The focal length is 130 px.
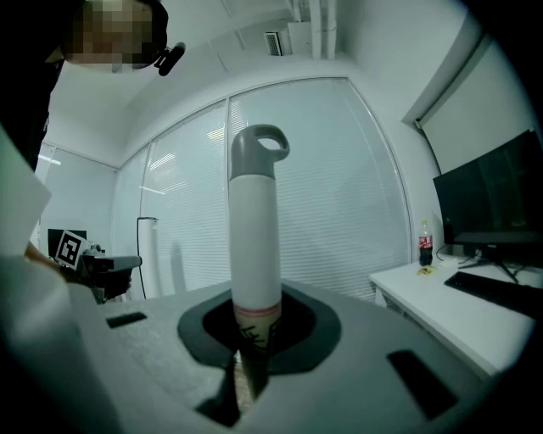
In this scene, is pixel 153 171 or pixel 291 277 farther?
pixel 153 171

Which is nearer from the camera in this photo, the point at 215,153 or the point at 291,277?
the point at 291,277

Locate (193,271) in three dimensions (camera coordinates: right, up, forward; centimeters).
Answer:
(-55.8, -41.1, 84.5)

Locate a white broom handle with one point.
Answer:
[254,246]

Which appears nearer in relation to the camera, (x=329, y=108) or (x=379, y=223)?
(x=379, y=223)

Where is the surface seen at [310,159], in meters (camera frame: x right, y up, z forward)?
(0.262, 0.351, 0.724)

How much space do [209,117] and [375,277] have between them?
167.3 cm

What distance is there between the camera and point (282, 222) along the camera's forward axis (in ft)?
2.424

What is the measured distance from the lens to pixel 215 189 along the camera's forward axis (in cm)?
84.2

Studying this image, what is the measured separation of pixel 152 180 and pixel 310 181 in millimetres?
1494

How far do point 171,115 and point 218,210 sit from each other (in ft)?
4.705

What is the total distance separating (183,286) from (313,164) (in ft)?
4.329

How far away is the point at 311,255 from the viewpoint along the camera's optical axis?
0.689 meters

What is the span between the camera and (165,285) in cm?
91.4

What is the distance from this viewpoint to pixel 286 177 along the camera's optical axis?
75.1 centimetres

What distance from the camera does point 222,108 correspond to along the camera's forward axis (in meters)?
0.902

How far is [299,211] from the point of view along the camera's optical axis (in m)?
0.723

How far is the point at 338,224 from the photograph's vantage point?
66.6 centimetres
